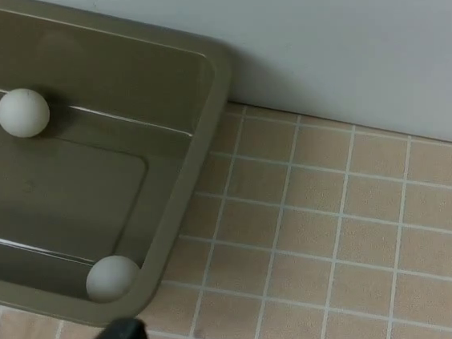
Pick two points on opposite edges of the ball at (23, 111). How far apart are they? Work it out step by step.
Real size ≈ 4.0 cm
Endpoints: (23, 88), (23, 137)
Size in pixels = 137 - 88 = 49 px
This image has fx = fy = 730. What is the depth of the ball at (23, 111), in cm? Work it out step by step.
Distance from the camera = focal length * real size / size in pixels = 730 * 4.0 / 49 = 59.6 cm
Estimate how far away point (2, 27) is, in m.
0.58
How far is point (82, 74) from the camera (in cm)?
59.7
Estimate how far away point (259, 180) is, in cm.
59.5
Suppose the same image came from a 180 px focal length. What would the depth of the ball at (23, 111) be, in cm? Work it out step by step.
Distance from the camera = focal length * real size / size in pixels = 180 * 4.0 / 49 = 14.7 cm
